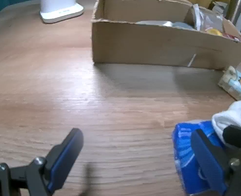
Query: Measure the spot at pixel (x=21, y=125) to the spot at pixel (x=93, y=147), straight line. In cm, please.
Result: ~8.8 cm.
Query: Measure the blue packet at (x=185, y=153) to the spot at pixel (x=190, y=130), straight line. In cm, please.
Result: ~2.5 cm.
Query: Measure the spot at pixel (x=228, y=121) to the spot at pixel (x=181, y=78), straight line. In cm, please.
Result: ~10.0 cm.
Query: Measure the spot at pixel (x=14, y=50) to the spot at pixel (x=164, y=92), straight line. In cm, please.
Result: ~27.0 cm.
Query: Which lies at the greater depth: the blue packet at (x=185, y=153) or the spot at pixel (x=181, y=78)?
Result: The spot at pixel (x=181, y=78).
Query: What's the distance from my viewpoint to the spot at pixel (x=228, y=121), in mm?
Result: ~113 mm.
